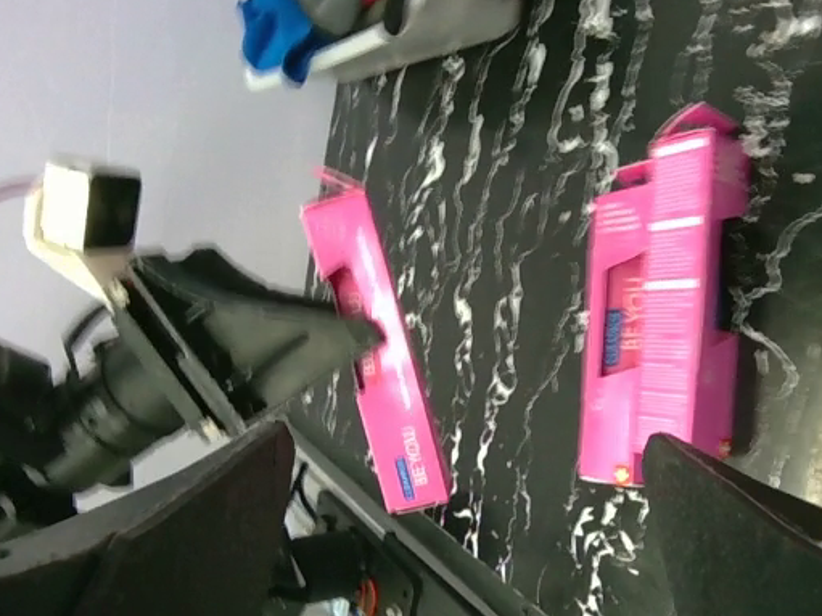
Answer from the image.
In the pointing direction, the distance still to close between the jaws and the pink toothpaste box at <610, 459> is 9.7 centimeters.
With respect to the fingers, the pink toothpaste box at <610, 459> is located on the right.
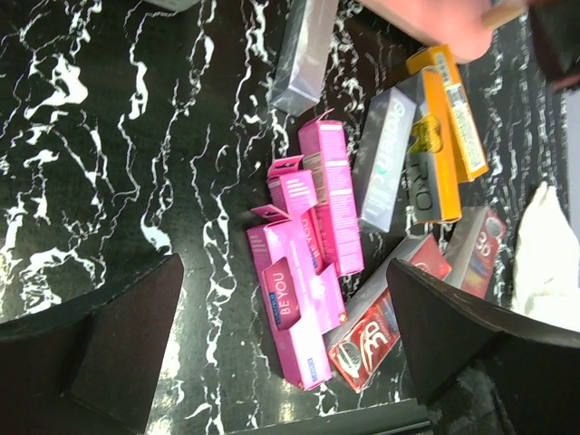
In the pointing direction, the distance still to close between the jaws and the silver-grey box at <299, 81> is 24.1 centimeters.
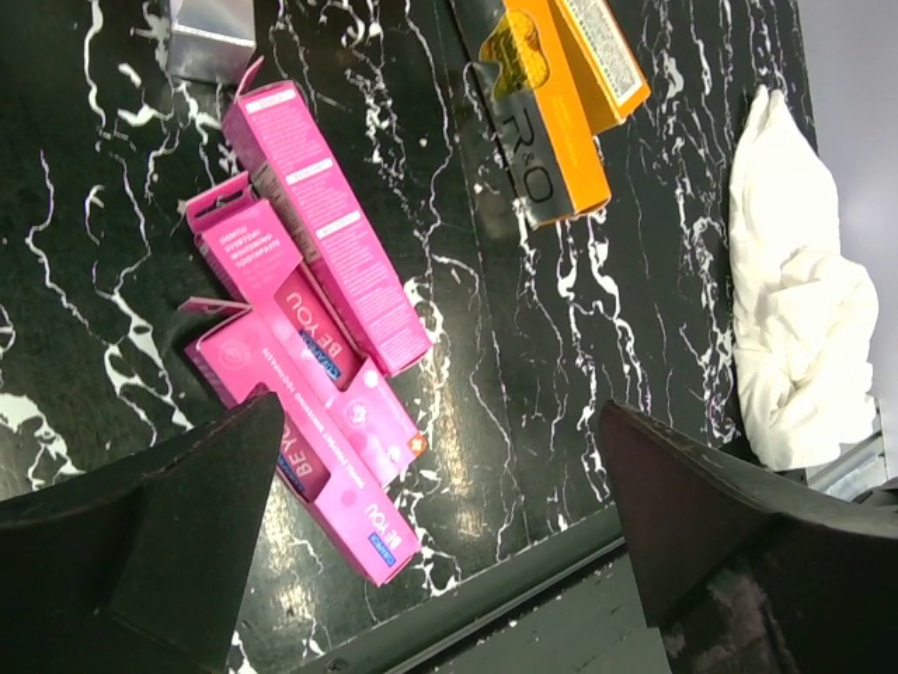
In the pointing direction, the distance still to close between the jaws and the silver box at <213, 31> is 18.6 centimeters.
